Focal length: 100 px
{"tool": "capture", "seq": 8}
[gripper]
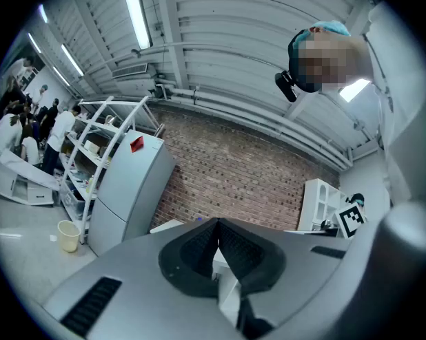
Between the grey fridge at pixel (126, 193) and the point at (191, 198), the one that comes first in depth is the grey fridge at pixel (126, 193).
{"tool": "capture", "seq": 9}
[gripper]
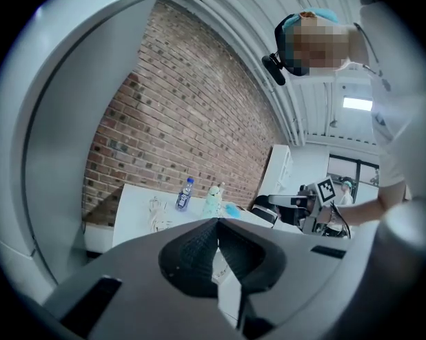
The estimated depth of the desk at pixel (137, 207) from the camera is 0.44 metres.
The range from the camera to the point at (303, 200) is 0.20 metres.
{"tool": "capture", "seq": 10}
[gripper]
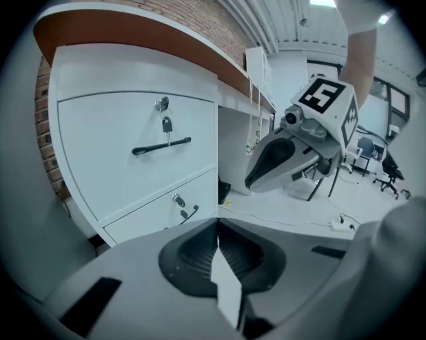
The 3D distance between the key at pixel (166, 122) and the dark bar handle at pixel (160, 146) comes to 0.05 metres.
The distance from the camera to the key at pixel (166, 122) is 0.17 metres.
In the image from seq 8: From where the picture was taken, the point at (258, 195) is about 1.41 metres away.
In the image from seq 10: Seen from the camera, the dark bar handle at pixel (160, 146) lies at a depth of 0.17 metres.
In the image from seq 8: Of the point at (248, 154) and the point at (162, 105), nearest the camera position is the point at (248, 154).
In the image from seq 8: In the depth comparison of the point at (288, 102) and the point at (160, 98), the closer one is the point at (288, 102).
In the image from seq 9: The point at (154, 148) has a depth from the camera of 0.68 metres.
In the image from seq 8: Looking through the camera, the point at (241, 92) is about 1.49 metres away.
